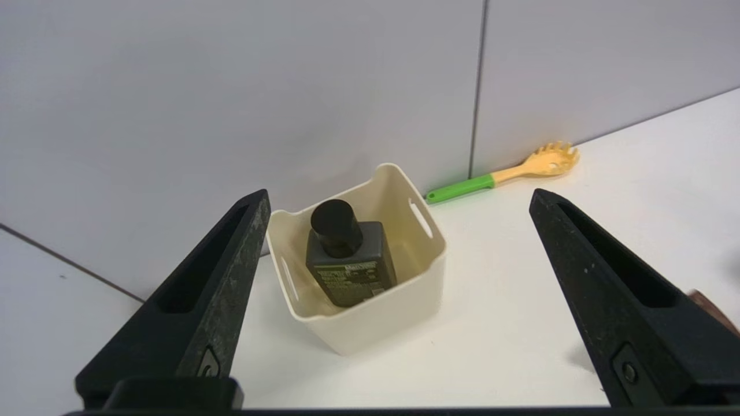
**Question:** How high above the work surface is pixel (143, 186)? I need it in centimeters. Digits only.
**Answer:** 15.1

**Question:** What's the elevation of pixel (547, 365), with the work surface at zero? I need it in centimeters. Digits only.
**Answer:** 0.0

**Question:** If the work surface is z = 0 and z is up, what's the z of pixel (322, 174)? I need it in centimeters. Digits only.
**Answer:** 9.2

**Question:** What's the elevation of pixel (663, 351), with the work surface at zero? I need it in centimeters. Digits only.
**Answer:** 27.7

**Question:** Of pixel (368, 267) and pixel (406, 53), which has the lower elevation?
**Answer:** pixel (368, 267)

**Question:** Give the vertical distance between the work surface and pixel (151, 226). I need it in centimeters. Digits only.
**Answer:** 10.2

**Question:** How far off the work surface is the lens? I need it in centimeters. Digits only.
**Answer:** 35.6

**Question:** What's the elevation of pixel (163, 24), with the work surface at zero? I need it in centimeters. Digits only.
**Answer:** 26.3

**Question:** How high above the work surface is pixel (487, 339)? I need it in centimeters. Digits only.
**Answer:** 0.0

